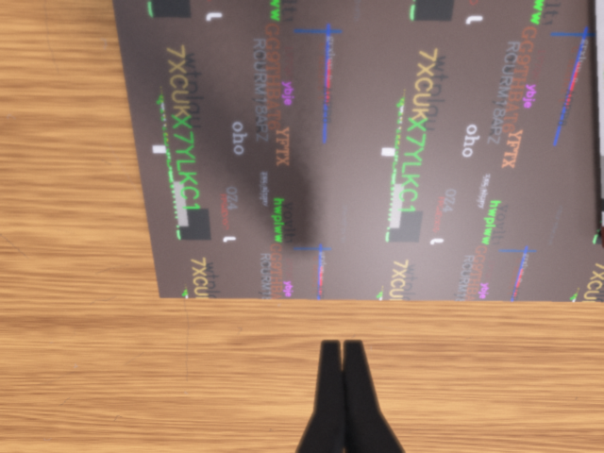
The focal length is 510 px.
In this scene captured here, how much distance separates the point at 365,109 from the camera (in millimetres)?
136

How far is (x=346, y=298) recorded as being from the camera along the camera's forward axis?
16.8 cm

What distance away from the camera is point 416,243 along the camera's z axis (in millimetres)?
157

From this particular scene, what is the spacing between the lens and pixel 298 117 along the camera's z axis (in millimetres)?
137

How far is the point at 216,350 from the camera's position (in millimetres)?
208

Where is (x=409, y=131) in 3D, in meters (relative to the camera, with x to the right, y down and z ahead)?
(0.029, -0.026, 0.139)

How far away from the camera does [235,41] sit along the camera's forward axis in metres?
0.13

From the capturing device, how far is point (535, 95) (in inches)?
5.29

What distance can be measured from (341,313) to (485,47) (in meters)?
0.11

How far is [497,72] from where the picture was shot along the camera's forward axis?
131 millimetres

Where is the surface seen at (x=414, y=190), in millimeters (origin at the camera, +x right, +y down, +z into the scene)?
(33, -11, 148)

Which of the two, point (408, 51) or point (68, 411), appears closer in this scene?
point (408, 51)

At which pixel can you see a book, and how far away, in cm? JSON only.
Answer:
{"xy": [368, 147], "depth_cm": 14.2}

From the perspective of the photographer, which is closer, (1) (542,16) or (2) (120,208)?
(1) (542,16)

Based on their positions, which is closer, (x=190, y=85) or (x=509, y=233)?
(x=190, y=85)

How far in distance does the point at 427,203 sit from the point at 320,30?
0.191 ft

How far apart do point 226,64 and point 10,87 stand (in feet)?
0.24

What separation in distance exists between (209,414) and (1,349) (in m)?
0.09
